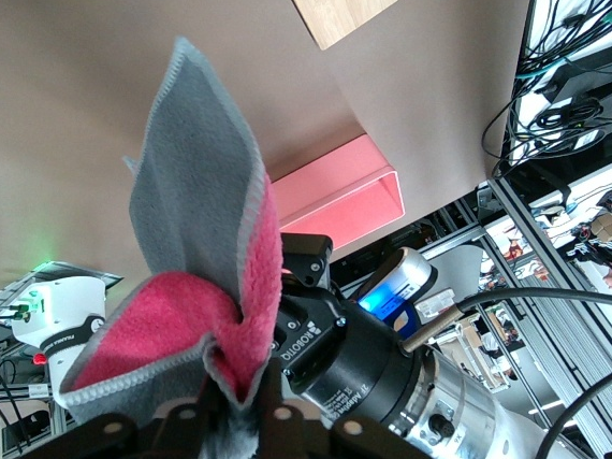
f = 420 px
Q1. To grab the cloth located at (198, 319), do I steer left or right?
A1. left

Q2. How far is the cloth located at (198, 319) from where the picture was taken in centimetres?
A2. 15.1

